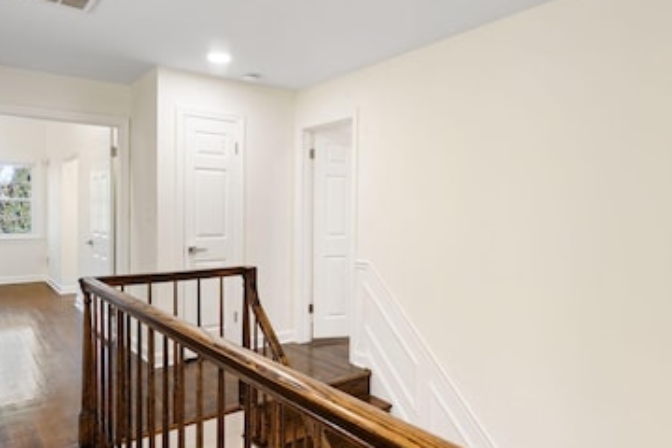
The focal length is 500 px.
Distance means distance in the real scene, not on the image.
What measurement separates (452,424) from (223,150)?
280cm

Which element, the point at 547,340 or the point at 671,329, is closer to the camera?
the point at 671,329

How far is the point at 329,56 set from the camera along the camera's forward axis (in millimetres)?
3634

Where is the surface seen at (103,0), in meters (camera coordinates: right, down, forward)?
(-1.24, -1.20, 2.75)

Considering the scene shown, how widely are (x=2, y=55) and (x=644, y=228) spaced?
430 cm

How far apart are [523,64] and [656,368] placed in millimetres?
1679

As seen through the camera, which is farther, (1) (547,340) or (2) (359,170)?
(2) (359,170)

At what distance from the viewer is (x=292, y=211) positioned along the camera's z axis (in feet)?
15.5

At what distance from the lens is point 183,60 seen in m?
3.75

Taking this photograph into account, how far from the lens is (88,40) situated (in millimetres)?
3360

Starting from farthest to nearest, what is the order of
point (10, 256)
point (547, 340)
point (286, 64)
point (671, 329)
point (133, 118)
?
point (10, 256) → point (133, 118) → point (286, 64) → point (547, 340) → point (671, 329)

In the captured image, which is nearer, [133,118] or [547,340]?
[547,340]

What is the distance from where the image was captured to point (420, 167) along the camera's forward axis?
341 centimetres

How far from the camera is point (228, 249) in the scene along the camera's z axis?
14.3 ft

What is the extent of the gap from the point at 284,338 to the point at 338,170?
5.44 ft

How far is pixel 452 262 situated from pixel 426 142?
32.9 inches

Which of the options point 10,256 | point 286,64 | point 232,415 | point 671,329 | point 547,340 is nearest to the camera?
point 671,329

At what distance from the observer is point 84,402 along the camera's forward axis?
2.62 m

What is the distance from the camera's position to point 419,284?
11.2ft

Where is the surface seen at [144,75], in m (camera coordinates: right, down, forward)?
(-1.56, -1.22, 4.17)

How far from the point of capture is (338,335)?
4.81m

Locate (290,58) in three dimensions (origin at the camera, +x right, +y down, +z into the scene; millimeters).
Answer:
(-324, -1214, 3678)

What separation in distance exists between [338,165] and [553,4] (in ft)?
8.38
